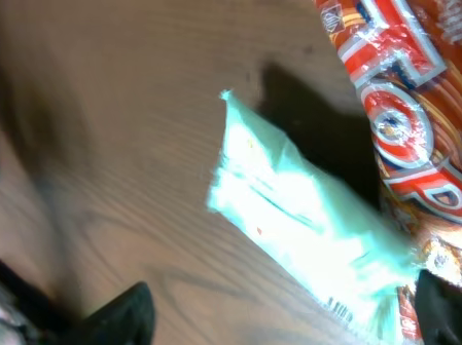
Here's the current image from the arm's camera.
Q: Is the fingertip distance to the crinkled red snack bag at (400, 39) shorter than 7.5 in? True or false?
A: true
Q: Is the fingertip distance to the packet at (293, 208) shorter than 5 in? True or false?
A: true
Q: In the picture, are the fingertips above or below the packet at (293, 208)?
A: below
